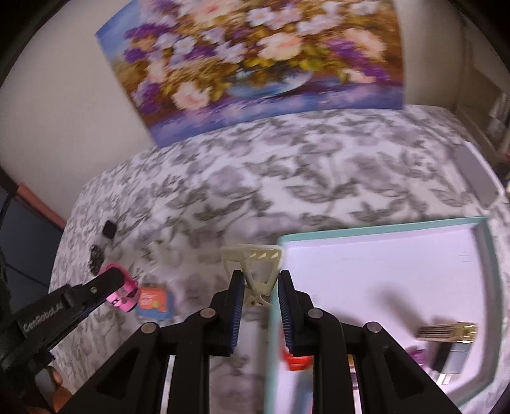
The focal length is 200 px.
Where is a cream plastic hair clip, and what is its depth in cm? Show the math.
Location: (255, 266)
Endpoints: (251, 244), (251, 304)
Size in the image = 304 − 244 = 60 px
Physical size ≈ 4.4 cm
Depth = focal length × physical size / size in the image = 200 × 4.4 / 60 = 14.7 cm
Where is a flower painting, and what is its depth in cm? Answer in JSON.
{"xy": [255, 63], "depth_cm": 26.4}
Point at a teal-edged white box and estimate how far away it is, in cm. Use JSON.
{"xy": [376, 229], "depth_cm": 17.4}
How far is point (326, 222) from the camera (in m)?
0.222
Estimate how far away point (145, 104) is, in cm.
33.0
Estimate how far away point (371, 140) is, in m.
0.259
